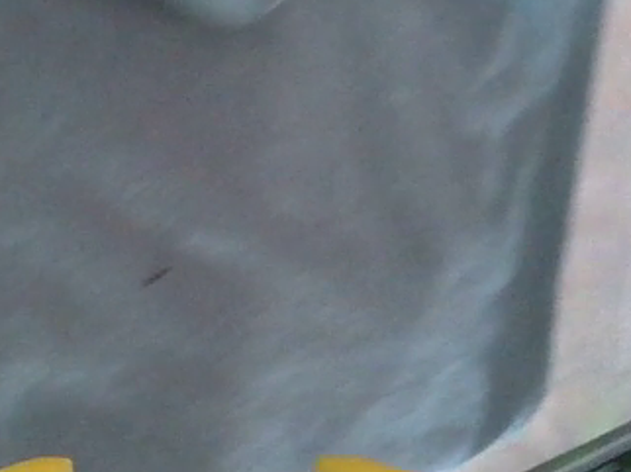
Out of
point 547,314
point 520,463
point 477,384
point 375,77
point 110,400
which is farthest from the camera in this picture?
point 520,463

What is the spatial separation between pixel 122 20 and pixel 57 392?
87 mm

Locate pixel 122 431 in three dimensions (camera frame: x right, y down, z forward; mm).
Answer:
(-46, 47, 180)

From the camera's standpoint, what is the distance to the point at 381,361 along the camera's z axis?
24.1 cm

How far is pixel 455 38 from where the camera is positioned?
0.761ft

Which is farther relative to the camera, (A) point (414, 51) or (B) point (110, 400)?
(A) point (414, 51)

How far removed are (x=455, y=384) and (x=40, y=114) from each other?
17.2 cm

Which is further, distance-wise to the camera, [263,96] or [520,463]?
[520,463]

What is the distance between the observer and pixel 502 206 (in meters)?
0.28

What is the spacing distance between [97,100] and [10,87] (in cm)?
2.0

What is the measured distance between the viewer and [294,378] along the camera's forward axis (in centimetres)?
21.7

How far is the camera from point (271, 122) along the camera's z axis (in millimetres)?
194

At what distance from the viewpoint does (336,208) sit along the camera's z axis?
217mm

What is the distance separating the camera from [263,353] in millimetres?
209

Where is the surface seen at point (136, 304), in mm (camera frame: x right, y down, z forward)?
(-43, 17, 184)

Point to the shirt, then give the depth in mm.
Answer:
(257,185), 198 mm

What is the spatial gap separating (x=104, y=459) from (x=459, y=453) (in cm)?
15.2

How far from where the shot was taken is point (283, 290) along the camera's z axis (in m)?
0.21
